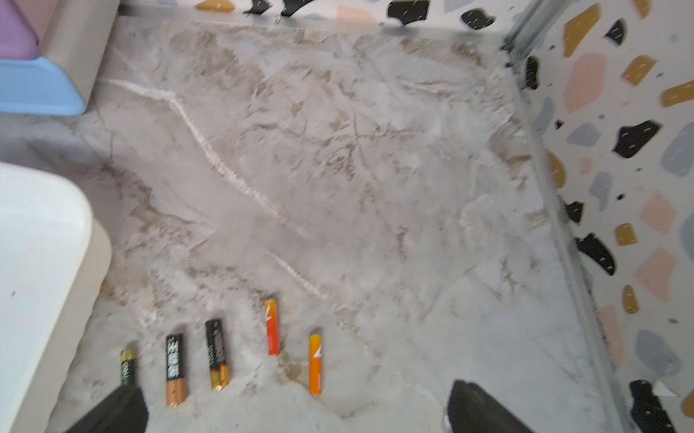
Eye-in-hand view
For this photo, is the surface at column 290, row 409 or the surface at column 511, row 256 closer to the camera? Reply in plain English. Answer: The surface at column 290, row 409.
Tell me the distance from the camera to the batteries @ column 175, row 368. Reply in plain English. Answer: 24.2 centimeters.
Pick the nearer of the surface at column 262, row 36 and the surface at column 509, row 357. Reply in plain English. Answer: Closer: the surface at column 509, row 357
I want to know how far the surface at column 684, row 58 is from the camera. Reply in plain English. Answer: It's 34.8 centimeters away.
